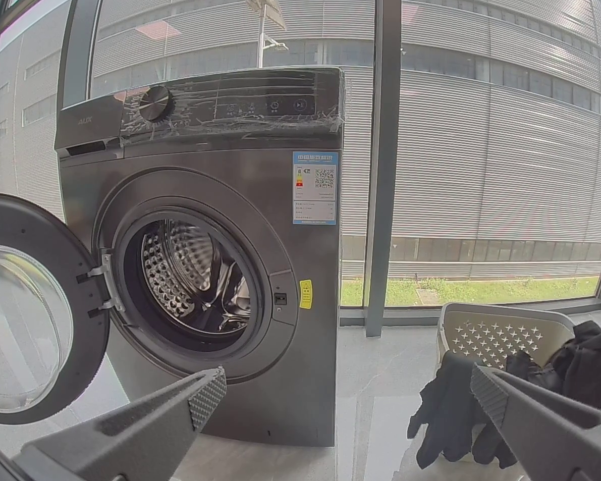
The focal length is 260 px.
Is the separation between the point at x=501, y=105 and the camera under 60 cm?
No

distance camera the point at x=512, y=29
67.6 cm

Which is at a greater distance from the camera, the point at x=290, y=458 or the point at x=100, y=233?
The point at x=290, y=458

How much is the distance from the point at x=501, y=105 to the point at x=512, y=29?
36.2 cm

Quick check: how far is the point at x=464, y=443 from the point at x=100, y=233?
83.4 cm

